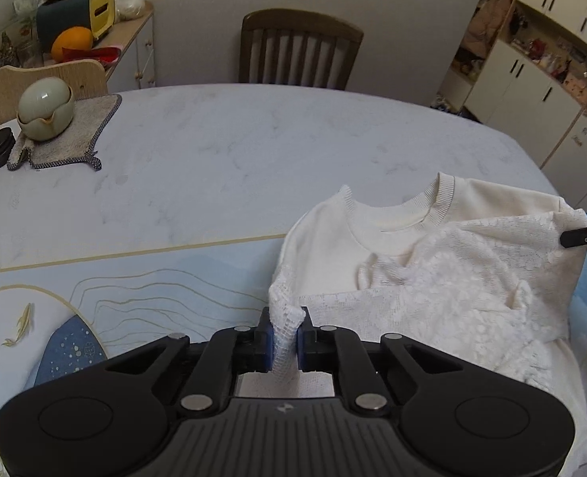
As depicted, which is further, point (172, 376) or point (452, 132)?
point (452, 132)

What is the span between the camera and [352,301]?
21.4 cm

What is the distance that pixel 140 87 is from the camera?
0.69 metres

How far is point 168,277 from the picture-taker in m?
0.25

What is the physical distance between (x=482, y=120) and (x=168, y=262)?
258.6 cm

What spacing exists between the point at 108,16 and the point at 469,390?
3.048 ft

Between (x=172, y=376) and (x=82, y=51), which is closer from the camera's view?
(x=172, y=376)

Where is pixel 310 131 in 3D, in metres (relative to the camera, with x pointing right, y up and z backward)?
(0.025, 0.156, -0.415)

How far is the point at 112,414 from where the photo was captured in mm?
51

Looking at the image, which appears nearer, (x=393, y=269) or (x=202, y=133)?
(x=393, y=269)

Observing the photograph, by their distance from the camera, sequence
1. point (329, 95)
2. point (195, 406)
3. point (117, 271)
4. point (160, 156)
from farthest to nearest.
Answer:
point (329, 95), point (160, 156), point (117, 271), point (195, 406)

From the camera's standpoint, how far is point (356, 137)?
433 millimetres

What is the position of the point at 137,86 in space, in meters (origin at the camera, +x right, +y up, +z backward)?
(-0.419, 0.412, -0.648)

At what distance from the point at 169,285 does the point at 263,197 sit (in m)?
0.14

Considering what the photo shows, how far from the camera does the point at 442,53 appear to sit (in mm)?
1161

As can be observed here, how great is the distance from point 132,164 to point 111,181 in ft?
0.12

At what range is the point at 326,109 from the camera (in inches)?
18.26

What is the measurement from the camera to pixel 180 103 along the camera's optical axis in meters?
0.40

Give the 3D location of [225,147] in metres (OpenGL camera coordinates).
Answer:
(-0.085, 0.115, -0.357)

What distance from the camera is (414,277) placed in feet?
0.79

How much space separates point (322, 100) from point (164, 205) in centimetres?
33.8

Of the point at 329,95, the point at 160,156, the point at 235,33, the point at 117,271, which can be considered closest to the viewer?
the point at 117,271

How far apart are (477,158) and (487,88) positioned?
2.22 metres
